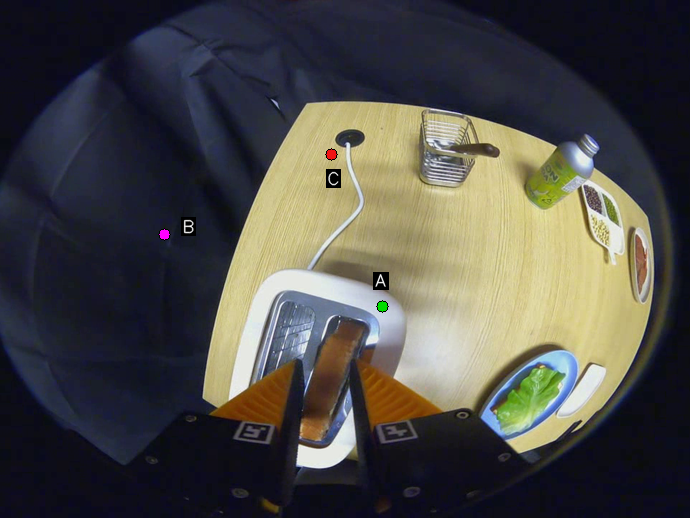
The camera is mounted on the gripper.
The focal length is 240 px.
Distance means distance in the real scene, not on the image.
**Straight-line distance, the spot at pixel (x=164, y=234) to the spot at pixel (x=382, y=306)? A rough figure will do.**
~601 millimetres

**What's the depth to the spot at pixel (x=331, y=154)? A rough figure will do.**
~406 millimetres

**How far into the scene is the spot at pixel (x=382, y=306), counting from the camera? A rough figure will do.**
~158 millimetres

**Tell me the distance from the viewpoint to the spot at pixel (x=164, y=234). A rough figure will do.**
~481 millimetres

